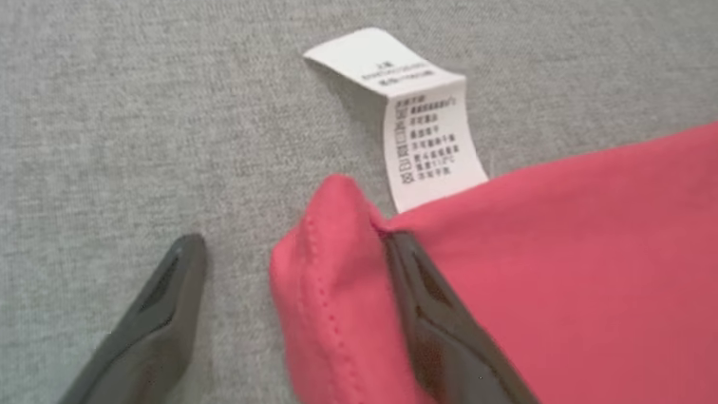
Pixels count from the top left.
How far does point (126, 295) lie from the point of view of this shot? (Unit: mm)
88 millimeters, roughly.
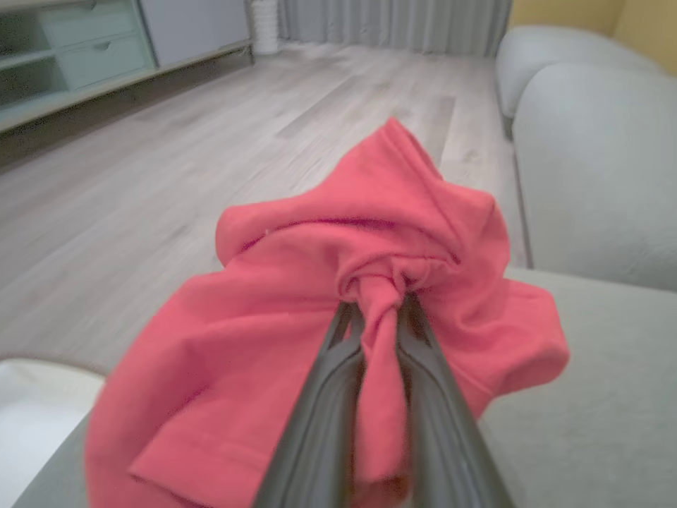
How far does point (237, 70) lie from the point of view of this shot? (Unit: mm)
2524 millimeters, roughly.
